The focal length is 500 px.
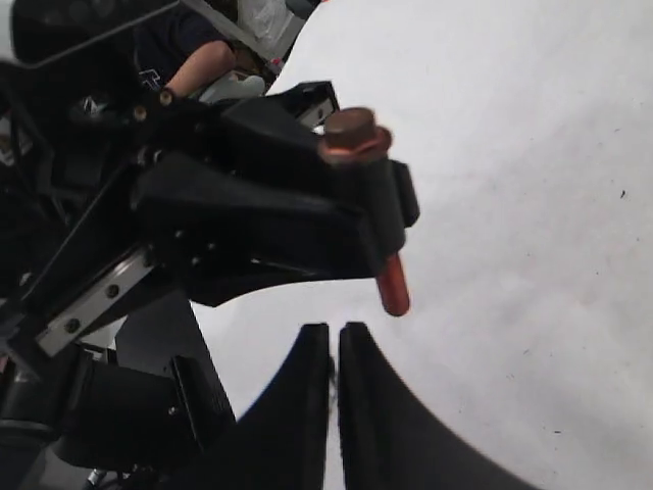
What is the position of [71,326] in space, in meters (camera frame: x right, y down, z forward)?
(-0.073, 0.029, 0.142)

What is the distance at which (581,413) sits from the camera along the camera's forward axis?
238 mm

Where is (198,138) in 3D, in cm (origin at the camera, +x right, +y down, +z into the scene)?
(-4.1, -2.7, 15.6)

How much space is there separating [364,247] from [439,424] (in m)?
0.055

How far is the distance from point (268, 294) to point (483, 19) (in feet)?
1.011

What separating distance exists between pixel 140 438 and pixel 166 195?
44.0 centimetres

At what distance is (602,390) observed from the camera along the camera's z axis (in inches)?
9.28

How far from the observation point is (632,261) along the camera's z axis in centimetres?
24.9

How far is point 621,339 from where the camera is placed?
0.782ft

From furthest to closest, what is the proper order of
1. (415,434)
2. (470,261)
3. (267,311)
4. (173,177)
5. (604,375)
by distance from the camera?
(267,311), (470,261), (604,375), (173,177), (415,434)

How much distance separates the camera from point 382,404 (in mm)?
83

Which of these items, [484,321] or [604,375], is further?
[484,321]

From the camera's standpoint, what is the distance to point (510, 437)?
25.8 cm

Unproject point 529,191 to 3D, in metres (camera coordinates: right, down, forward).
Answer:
(0.122, -0.020, 0.312)

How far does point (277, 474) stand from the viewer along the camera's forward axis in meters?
0.063

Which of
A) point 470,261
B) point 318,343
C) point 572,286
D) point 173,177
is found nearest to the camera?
point 318,343

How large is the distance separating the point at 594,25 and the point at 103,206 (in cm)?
32.1

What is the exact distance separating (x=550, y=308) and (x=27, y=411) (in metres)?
0.411

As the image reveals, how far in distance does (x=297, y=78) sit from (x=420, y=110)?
269mm

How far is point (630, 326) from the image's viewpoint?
0.782 ft

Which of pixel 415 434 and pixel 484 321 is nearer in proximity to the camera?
pixel 415 434

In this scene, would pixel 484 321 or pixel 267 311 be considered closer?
pixel 484 321

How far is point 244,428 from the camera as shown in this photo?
2.94 inches
